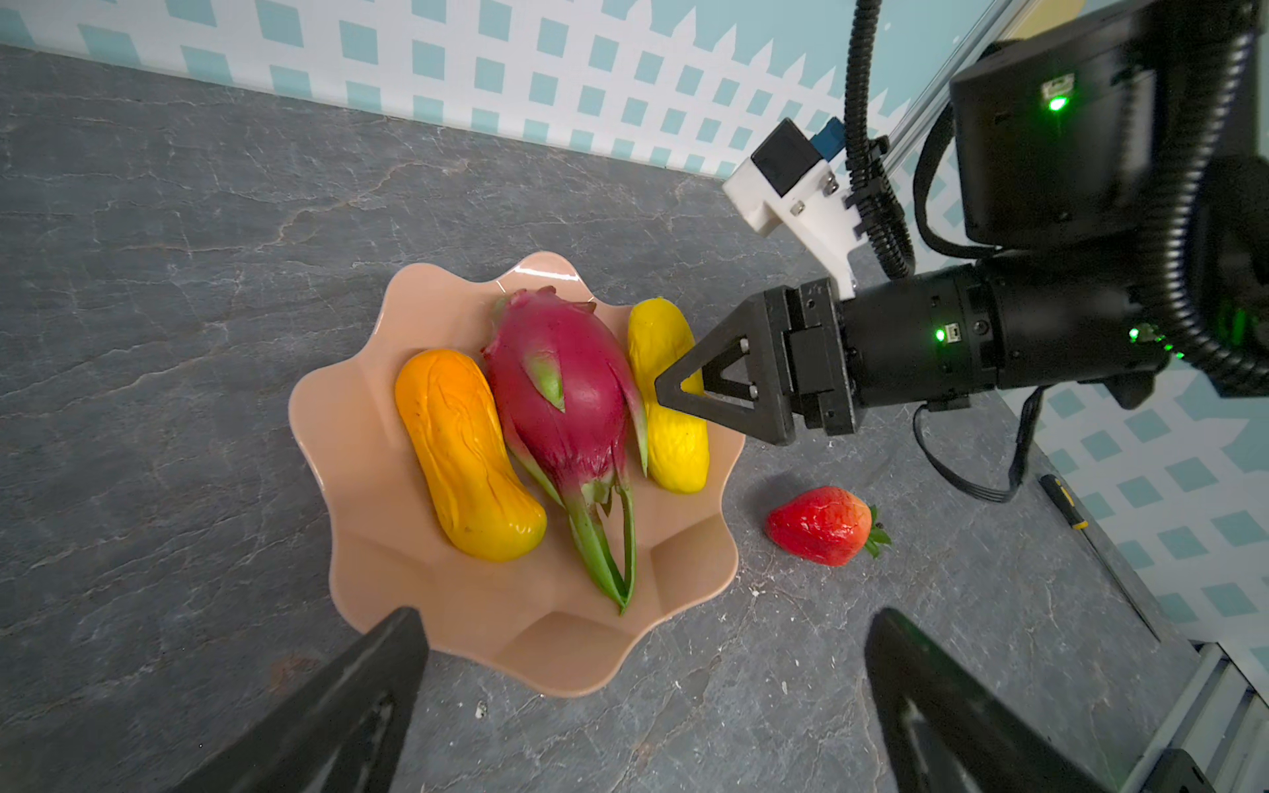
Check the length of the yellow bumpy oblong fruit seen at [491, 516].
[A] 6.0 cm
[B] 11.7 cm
[B] 11.7 cm
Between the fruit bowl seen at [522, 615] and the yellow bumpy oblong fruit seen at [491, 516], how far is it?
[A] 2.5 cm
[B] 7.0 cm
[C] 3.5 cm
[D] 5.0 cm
[D] 5.0 cm
